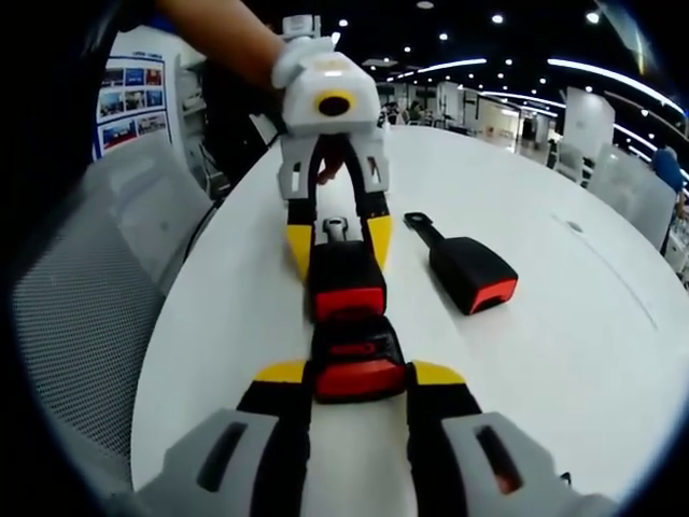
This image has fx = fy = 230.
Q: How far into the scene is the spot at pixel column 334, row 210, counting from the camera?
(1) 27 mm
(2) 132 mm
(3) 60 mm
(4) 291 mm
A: (4) 291 mm
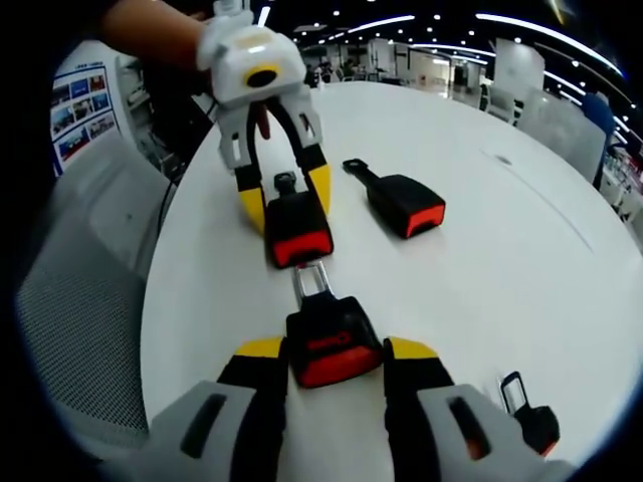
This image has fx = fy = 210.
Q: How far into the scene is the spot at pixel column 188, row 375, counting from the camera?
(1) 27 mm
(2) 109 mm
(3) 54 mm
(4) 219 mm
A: (2) 109 mm
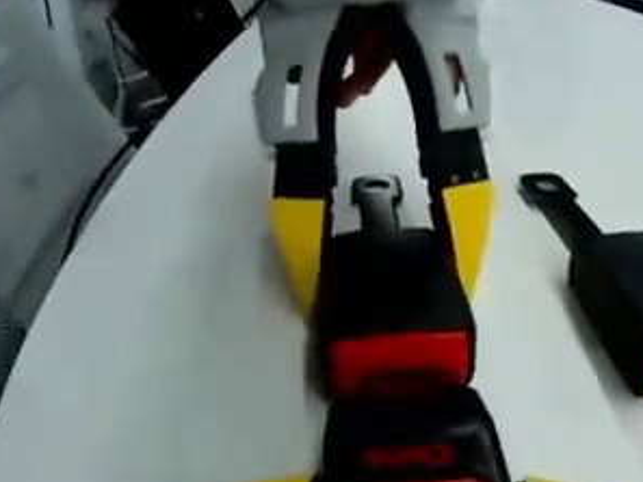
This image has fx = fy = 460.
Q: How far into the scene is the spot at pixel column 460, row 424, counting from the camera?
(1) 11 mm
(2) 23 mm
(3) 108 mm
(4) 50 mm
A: (3) 108 mm
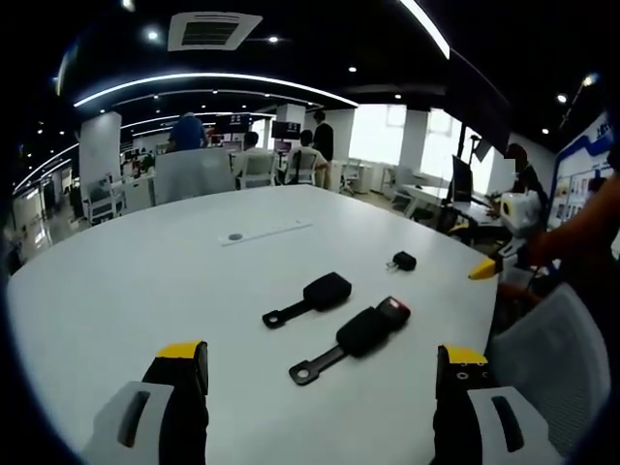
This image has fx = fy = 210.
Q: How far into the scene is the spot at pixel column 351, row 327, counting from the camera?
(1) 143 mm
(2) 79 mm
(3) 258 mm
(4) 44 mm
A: (3) 258 mm
